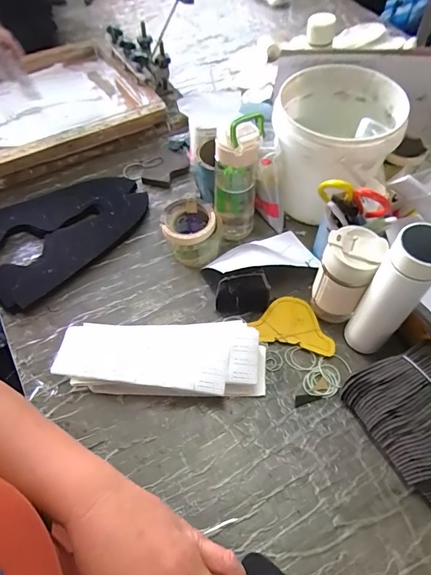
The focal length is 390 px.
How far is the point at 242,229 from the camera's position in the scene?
2.470 ft

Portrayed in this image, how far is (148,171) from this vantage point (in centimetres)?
85.3

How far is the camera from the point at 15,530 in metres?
0.227

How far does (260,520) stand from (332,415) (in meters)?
0.177

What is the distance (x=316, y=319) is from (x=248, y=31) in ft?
3.250

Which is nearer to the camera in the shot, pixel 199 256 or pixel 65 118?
pixel 199 256

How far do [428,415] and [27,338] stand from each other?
58.8cm

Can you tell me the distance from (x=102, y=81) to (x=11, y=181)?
1.223ft

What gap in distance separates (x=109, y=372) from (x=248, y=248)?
0.324 m

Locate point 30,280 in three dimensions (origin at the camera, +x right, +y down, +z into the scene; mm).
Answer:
(-318, -10, 674)

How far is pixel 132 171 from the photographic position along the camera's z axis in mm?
863

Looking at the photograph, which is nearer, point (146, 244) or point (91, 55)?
point (146, 244)

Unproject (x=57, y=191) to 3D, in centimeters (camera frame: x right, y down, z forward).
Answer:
(-31.9, -19.0, 80.8)

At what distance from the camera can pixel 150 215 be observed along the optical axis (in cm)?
79.0

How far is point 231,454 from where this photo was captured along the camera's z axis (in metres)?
0.529

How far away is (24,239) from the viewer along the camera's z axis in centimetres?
74.4

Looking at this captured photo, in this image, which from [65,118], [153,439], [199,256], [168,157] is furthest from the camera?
[65,118]

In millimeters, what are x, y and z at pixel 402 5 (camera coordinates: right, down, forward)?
(956, -1430, 2124)

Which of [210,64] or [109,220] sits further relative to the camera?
[210,64]

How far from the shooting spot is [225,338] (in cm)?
58.4

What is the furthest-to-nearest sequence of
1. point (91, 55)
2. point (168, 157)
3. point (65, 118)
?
1. point (91, 55)
2. point (65, 118)
3. point (168, 157)

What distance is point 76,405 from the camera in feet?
1.853

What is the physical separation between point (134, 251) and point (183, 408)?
1.040ft
